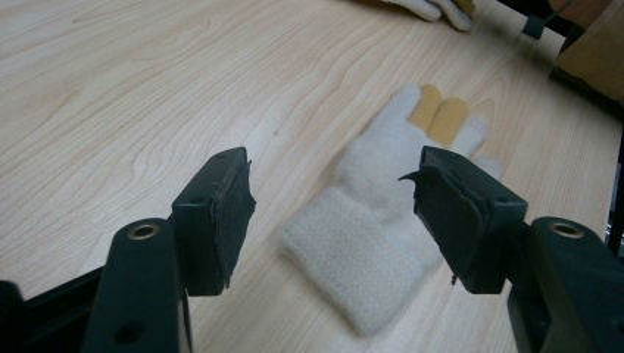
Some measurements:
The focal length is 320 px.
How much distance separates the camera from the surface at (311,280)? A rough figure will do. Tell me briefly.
In camera coordinates, the surface at (311,280) has a depth of 0.18 metres.
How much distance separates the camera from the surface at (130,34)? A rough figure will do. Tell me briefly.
In camera coordinates, the surface at (130,34) has a depth of 0.25 metres.
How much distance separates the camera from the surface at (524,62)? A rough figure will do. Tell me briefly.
In camera coordinates, the surface at (524,62) has a depth of 0.33 metres.
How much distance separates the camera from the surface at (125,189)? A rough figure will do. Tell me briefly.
In camera coordinates, the surface at (125,189) has a depth of 0.19 metres.
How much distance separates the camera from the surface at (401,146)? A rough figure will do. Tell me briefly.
In camera coordinates, the surface at (401,146) has a depth of 0.21 metres.
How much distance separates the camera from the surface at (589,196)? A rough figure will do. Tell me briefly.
In camera coordinates, the surface at (589,196) has a depth of 0.25 metres.
